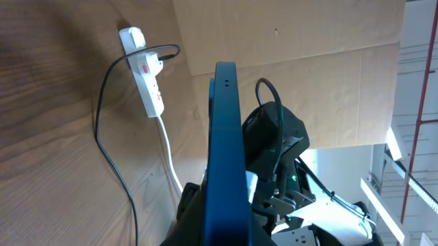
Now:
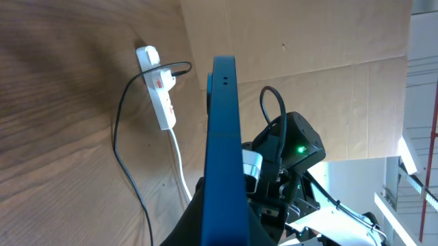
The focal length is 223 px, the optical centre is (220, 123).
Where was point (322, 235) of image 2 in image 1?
[313, 223]
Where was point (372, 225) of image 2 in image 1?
[364, 214]
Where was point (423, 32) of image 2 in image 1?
[415, 20]
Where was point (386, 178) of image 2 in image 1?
[372, 164]
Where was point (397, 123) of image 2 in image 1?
[387, 110]
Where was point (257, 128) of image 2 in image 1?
[247, 114]
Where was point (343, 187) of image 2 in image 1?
[331, 173]
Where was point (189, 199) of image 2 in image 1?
[180, 189]
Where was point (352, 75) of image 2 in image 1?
[345, 62]
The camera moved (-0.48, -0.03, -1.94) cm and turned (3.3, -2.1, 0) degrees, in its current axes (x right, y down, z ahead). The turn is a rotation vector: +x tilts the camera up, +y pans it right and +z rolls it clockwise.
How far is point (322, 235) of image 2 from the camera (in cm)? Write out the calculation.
Same point in image 1: (313, 223)
Lens distortion: small
Corrected for the turn = (313, 223) rotated by (-3.3, 2.1, 0) degrees = (326, 241)
Shift in y = 241 - 235 = 6 px, too small to triangulate
Estimated depth: about 35.1 cm
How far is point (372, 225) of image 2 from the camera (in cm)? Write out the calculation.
Same point in image 1: (364, 214)
Lens distortion: small
Corrected for the turn = (364, 214) rotated by (-3.3, 2.1, 0) degrees = (380, 232)
Shift in x = 380 - 372 = 8 px, too small to triangulate
Estimated depth: about 38.1 cm
